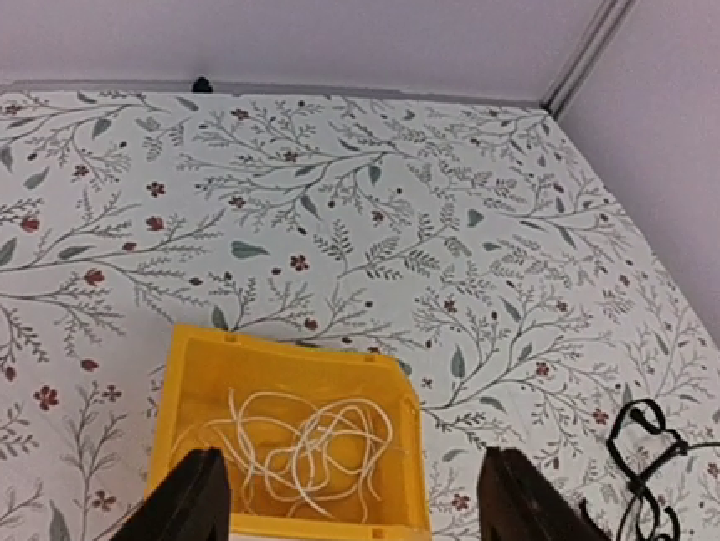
[INFO] fingers to the yellow bin at x=211, y=362 forward along the approach axis (millimetres): 186
[INFO] left/right shift for the yellow bin at x=211, y=362 (millimetres): left 86
